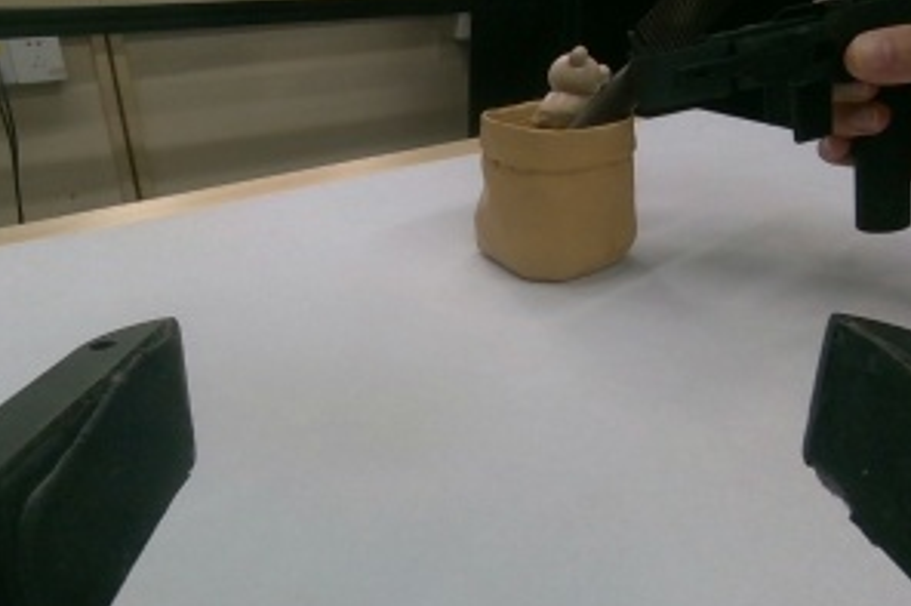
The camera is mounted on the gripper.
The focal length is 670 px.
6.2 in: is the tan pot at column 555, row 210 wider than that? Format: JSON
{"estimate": false}
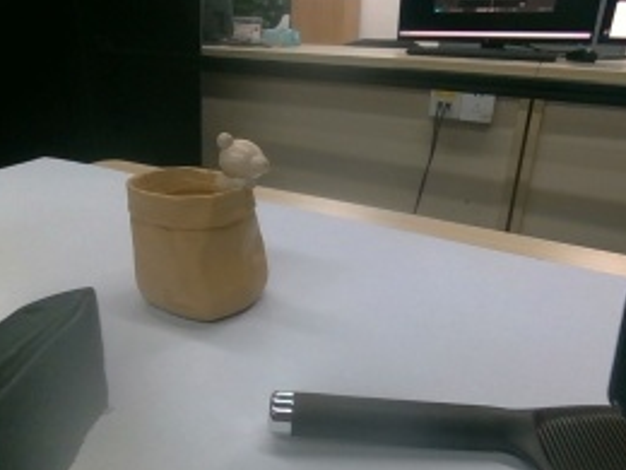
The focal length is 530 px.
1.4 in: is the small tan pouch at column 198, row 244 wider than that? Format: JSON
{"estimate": true}
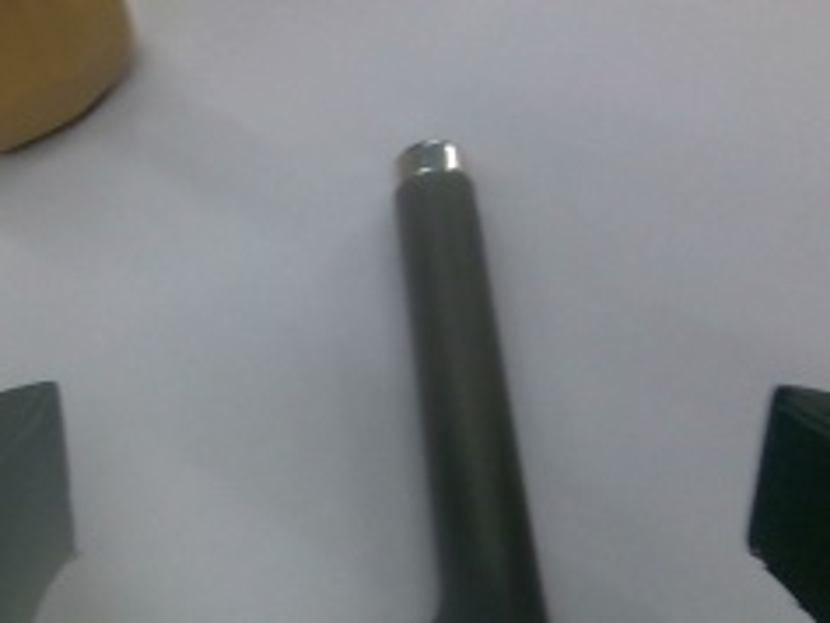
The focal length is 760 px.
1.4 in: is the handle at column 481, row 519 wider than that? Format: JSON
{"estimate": false}
